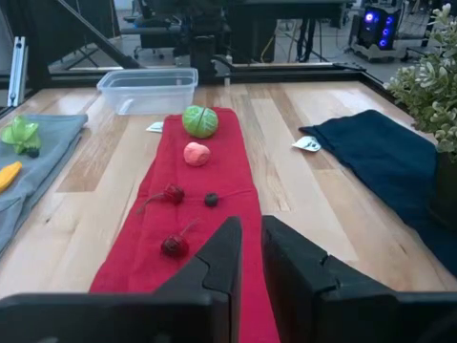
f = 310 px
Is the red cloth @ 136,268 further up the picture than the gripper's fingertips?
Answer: No.
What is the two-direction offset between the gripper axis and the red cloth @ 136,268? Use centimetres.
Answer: The alignment correction needed for the red cloth @ 136,268 in the tool frame is 7.9 centimetres left and 10.4 centimetres down.
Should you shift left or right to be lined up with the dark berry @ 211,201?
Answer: Should be left.
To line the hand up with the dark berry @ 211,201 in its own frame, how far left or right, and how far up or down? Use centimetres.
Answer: It's 2.1 centimetres left and 8.4 centimetres down in the gripper's frame.
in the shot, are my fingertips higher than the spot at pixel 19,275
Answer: Yes.
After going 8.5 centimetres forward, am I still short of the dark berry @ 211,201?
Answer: Yes
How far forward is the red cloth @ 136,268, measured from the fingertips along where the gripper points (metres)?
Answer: I'd say 0.111 metres.
